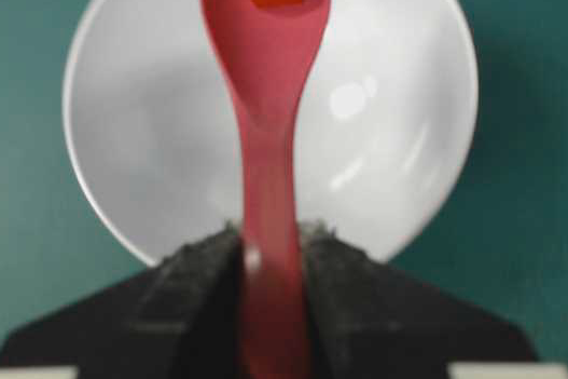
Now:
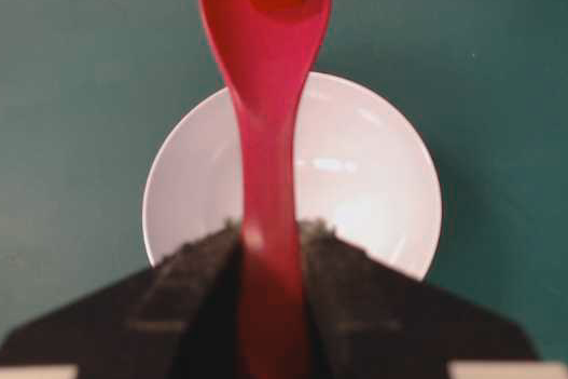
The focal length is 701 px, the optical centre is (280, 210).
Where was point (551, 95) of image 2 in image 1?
out of view
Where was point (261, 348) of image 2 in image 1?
moved
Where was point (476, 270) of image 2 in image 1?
[521, 167]
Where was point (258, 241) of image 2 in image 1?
moved
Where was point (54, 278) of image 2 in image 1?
out of view
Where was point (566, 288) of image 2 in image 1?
out of view
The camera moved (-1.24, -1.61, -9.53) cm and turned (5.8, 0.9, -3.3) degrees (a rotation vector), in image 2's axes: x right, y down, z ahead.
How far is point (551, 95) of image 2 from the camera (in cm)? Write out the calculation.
Match in image 1: out of view, so can't triangulate
Depth ~ 43.8 cm
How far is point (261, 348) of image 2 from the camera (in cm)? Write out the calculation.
Match in image 1: it moved, so can't triangulate
Depth ~ 13.9 cm
